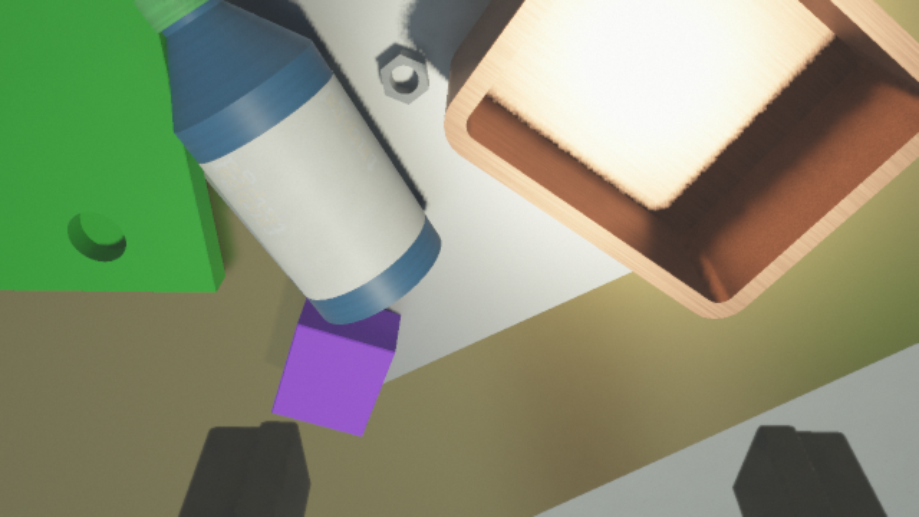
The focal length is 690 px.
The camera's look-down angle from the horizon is 59°.
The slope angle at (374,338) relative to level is 89°.
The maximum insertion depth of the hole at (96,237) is 1.3 cm.
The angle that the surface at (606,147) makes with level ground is 0°.
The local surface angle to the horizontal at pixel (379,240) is 38°.
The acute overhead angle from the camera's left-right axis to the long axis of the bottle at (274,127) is 61°.
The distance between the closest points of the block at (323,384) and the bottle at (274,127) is 1.8 cm.
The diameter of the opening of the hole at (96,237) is 2.8 cm.
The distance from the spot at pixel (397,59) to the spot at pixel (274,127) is 6.7 cm.
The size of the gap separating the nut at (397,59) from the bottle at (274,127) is 1.4 cm.
